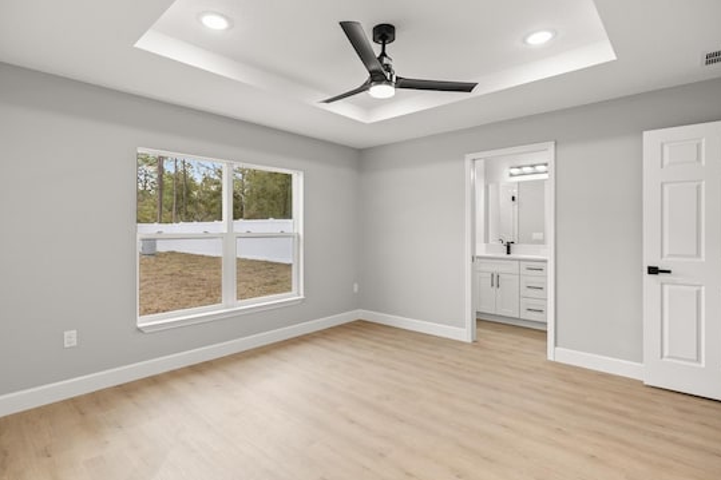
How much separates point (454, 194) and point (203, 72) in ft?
9.91

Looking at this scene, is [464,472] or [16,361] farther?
[16,361]

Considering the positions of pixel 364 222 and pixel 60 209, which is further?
pixel 364 222

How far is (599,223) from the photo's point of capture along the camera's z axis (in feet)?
12.0

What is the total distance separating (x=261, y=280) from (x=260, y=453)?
2.51 metres

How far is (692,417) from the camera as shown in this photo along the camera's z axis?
2728 millimetres

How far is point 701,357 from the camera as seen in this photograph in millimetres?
3060

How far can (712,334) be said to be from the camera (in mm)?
3024

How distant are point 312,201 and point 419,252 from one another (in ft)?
5.05

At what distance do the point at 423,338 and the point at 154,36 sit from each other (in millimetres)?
3961

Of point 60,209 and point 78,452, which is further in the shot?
point 60,209

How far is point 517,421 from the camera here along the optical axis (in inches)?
105

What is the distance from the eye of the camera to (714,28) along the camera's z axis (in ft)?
7.81

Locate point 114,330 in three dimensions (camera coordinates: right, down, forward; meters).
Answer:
(-2.08, 0.77, 3.19)

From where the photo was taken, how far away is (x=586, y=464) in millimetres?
2168

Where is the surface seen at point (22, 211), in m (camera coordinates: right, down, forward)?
(-2.45, -0.20, 2.72)

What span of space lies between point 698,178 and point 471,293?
2299 millimetres

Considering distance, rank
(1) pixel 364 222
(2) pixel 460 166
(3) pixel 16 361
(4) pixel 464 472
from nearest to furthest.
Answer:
(4) pixel 464 472, (3) pixel 16 361, (2) pixel 460 166, (1) pixel 364 222

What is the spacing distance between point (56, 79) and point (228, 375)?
8.99 ft

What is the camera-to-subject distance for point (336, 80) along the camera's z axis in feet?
11.5

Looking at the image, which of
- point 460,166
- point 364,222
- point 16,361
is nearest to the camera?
point 16,361

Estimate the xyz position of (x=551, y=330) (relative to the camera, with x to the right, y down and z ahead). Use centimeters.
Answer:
(192, 91, 392)

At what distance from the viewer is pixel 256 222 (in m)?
4.42
